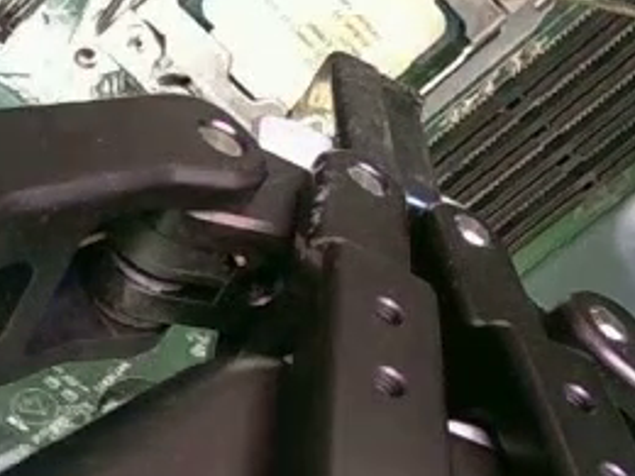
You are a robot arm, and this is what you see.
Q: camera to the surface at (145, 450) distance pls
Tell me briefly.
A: It's about 7.5 centimeters away.
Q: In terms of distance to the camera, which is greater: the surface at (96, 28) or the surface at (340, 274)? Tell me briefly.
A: The surface at (96, 28) is further.
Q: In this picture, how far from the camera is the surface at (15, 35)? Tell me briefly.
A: 21.4 centimeters.
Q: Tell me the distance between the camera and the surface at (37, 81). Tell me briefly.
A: It's roughly 22.1 centimeters from the lens.
